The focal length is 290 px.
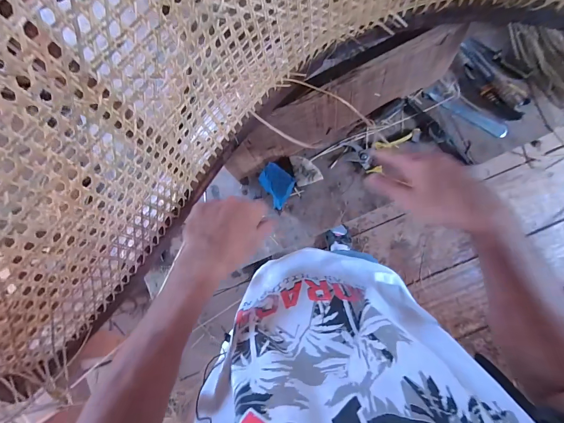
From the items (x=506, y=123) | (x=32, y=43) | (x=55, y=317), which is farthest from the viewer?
(x=506, y=123)

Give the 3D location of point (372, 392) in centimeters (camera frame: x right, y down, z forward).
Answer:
(6.8, 13.6, 21.6)

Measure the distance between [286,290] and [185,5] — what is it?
1.152ft

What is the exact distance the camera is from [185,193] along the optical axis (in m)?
0.457

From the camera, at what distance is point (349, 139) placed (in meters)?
0.650

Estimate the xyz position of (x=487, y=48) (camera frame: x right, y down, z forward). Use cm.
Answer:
(46.1, -36.5, 64.2)

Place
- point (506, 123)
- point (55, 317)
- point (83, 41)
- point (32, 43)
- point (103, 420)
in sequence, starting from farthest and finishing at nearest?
point (506, 123) > point (55, 317) > point (103, 420) > point (83, 41) > point (32, 43)

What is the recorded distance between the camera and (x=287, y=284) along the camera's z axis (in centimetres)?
40.9

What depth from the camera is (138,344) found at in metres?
0.299

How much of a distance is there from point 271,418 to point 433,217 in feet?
0.870

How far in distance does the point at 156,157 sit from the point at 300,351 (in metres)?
0.292

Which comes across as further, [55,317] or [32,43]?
[55,317]

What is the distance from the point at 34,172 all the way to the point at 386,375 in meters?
0.358

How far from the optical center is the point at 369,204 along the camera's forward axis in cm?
63.6

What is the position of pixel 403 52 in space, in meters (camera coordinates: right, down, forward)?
(0.223, -0.292, 0.526)

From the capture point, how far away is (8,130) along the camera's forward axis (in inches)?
9.22

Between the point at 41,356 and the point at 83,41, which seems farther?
the point at 41,356

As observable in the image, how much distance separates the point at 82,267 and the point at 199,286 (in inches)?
6.80

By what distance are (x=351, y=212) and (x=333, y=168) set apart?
109 millimetres

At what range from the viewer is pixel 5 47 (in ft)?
0.678

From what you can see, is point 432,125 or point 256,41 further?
point 432,125

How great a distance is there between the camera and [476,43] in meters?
0.652

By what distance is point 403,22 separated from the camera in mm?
507
